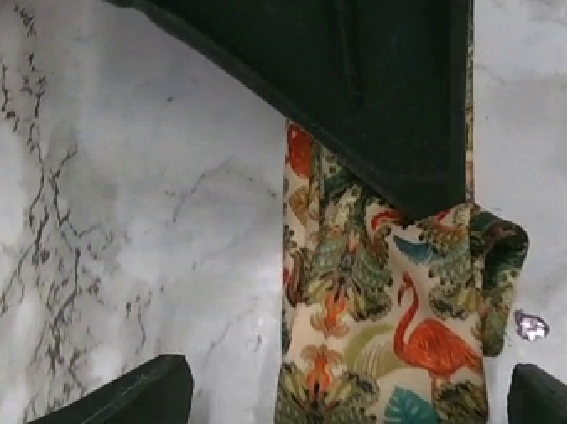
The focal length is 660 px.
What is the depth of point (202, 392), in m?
0.165
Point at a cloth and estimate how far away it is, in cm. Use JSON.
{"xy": [396, 307], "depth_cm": 14.2}
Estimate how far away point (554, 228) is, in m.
0.182
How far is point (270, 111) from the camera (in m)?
0.188
